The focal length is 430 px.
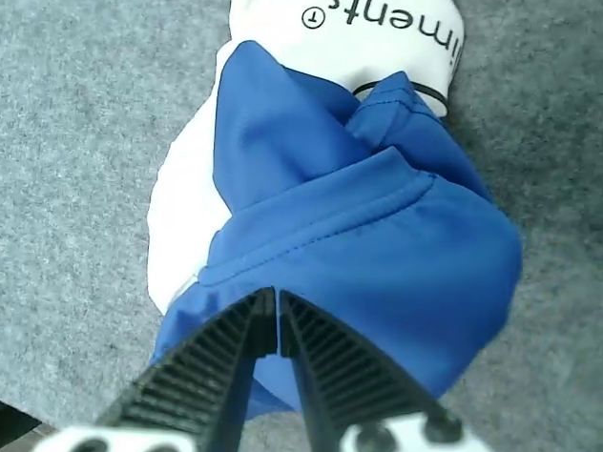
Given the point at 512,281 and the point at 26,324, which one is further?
the point at 26,324

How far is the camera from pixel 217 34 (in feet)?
0.87

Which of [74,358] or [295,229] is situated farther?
[74,358]

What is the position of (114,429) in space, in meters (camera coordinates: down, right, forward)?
(0.036, -0.033, 0.077)

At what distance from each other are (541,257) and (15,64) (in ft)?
1.18

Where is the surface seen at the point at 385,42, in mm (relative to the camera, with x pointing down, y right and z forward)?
(-90, 41, 211)

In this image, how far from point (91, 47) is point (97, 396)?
23.9 centimetres

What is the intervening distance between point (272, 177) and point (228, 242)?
0.03 metres

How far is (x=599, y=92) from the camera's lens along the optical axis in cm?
21.9

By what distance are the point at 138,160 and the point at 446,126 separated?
192 millimetres

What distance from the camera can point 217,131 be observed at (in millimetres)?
174

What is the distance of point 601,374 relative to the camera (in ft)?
0.74

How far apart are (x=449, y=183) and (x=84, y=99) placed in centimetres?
24.4

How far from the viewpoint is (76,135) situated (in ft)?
0.96

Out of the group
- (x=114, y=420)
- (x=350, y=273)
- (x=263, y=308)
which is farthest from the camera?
(x=350, y=273)

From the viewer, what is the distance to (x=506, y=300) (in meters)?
0.13

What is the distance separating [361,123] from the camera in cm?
18.0

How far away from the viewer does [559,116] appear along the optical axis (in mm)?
224

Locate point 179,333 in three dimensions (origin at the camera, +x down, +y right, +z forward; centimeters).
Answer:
(5.0, -5.7, 20.2)

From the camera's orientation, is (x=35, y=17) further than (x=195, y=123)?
Yes

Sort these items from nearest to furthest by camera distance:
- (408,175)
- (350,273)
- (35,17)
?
(350,273)
(408,175)
(35,17)

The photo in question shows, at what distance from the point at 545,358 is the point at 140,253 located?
0.25m

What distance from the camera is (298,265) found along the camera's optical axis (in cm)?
15.4
